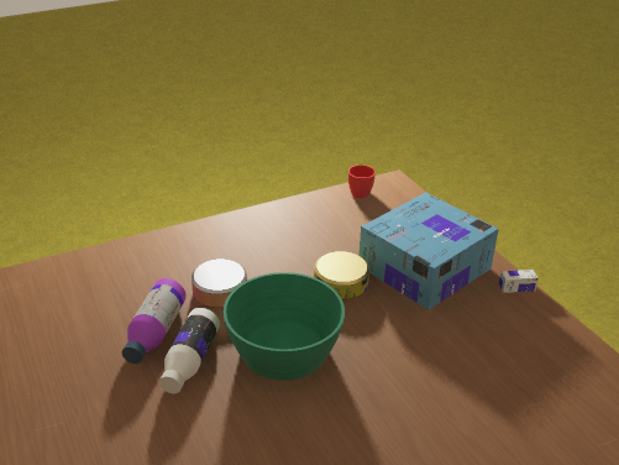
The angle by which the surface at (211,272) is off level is 0 deg.
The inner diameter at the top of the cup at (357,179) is 4.5 cm.
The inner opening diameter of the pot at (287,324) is 15.6 cm.
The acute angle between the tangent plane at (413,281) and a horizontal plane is 90 deg.
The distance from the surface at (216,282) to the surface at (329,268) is 17.4 cm.
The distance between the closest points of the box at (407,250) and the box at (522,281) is 3.1 cm.
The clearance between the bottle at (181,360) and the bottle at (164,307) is 2.1 cm.
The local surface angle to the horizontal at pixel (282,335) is 0 deg.
